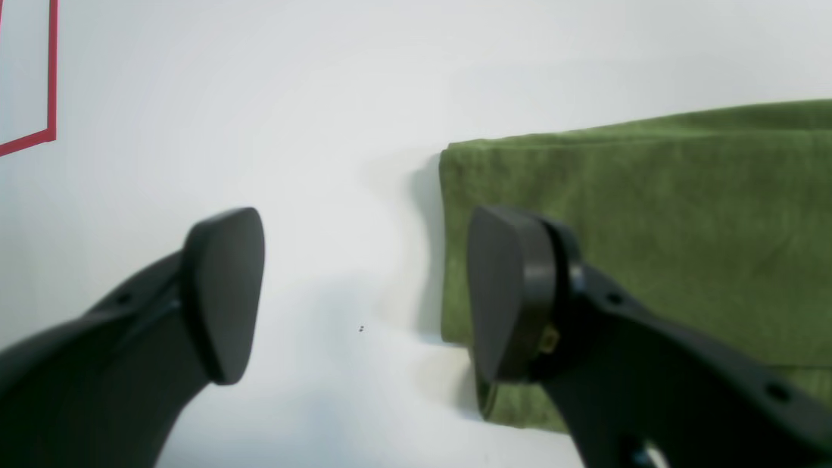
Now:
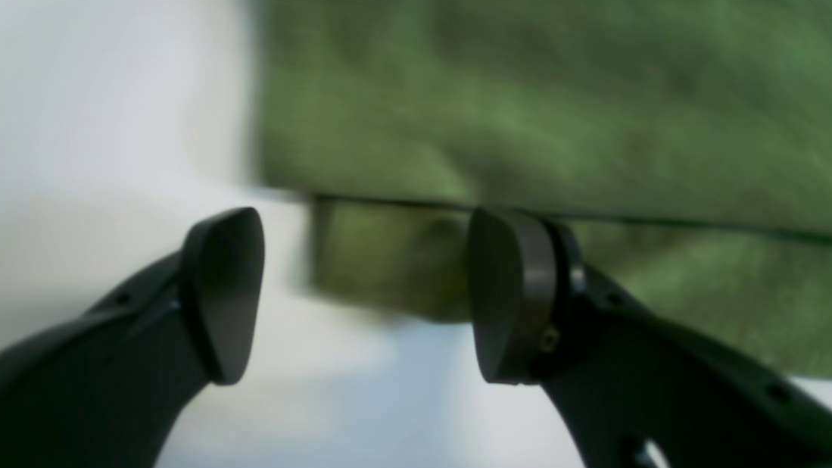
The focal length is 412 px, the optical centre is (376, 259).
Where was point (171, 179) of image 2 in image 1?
[315, 277]
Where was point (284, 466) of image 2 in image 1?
out of view
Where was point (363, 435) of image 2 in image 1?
[463, 466]
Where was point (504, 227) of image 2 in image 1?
on the gripper
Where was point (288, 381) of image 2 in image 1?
[405, 424]
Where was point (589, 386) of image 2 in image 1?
on the gripper
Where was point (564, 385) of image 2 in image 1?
on the gripper
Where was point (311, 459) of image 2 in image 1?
out of view
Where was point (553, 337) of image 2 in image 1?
on the gripper
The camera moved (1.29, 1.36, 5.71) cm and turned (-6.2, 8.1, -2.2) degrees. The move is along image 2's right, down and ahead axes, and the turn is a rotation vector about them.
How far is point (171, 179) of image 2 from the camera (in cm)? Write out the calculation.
Same point in image 1: (315, 277)
Lens distortion: small
With the camera's turn undone = (315, 277) rotated by (6.2, -8.1, 2.2) degrees = (254, 229)
Parallax in x = 254 - 171 = 83 px
Pixels from centre = 254 - 376 = -122 px
Depth = (focal length * move right - pixels from centre * move ahead) / parallax = (412 * 1.29 - (-122) * 5.71) / 83 = (531.48 - (-696.62)) / 83 = 1228.1 / 83 = 14.8 cm
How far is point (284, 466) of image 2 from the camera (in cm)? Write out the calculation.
Same point in image 1: out of view, so can't triangulate
Estimated depth: about 13.8 cm
